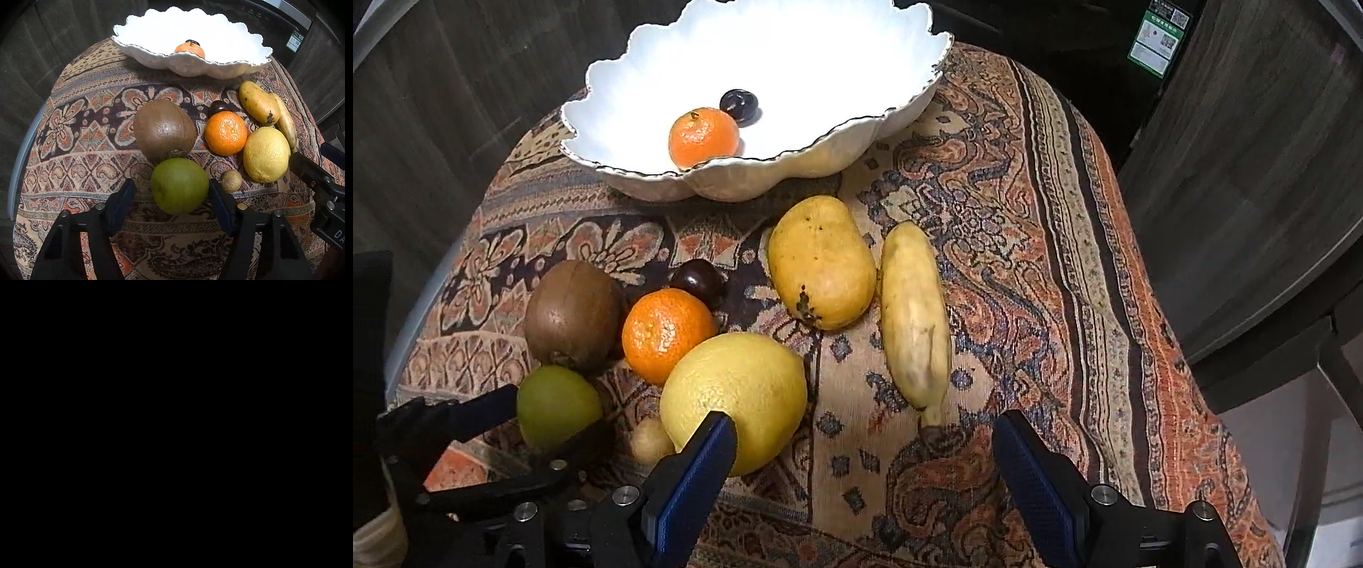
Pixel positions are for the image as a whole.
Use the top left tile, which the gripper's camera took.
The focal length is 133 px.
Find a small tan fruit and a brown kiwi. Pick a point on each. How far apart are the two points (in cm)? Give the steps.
Small tan fruit: pixel (231, 181), depth ≈ 11.1 cm
Brown kiwi: pixel (163, 129), depth ≈ 10.3 cm
Difference in the image plane ≈ 7.6 cm
Depth difference = 11.1 - 10.3 = 0.8 cm
Distance = √(difference in the image plane² + depth difference²) = √(7.6² + 0.8²) = 7.6 cm
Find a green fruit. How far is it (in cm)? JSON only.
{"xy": [179, 185], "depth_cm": 8.8}
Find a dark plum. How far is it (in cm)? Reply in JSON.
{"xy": [218, 107], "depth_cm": 14.0}
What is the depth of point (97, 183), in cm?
12.5
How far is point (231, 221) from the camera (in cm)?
6.3
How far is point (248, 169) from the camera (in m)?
0.111
